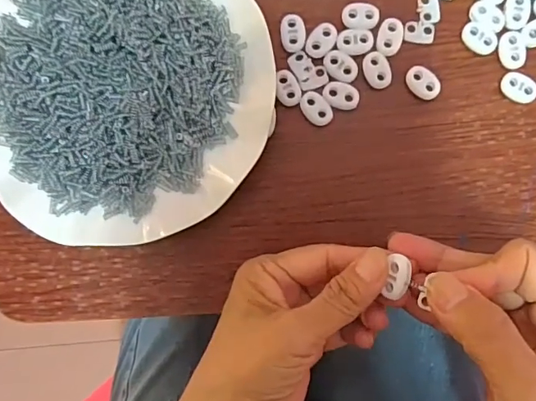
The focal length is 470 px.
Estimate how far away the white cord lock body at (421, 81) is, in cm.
29.4
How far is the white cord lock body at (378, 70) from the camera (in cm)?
29.3
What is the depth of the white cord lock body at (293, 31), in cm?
29.4
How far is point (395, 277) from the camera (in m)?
0.23
